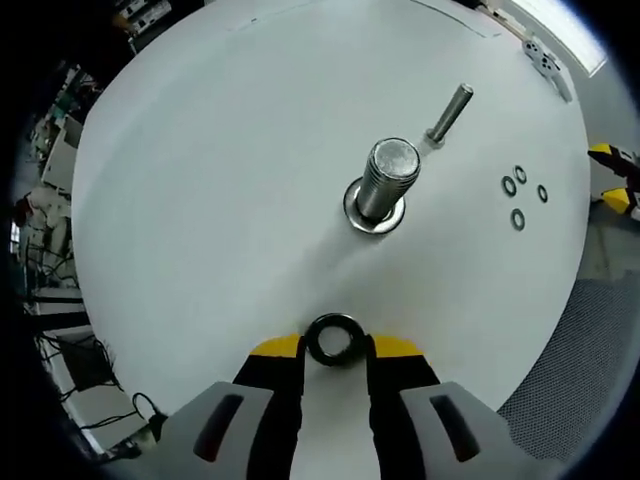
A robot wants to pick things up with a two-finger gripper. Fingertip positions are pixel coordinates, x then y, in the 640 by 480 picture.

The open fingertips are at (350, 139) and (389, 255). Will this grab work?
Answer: Yes

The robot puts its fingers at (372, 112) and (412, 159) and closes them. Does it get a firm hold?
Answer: No

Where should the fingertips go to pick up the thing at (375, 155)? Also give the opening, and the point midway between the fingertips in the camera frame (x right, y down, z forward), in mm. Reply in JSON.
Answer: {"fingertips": [[364, 158], [408, 217]], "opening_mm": 35, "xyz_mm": [26, -27, 95]}

